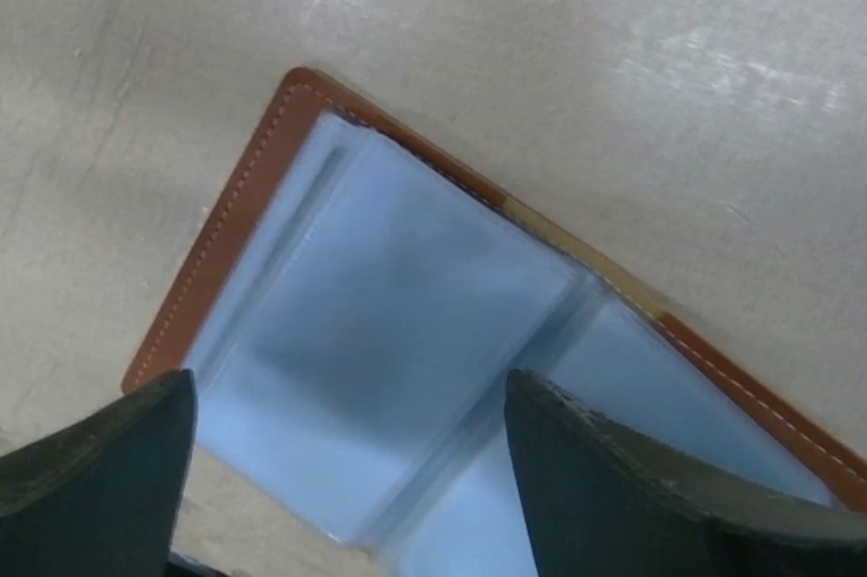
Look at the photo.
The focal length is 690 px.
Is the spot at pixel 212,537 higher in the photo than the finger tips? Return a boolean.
False
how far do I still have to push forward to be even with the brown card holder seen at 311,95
Around 5.7 cm
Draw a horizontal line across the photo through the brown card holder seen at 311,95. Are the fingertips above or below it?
Below
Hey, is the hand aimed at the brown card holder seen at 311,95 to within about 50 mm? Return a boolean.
True
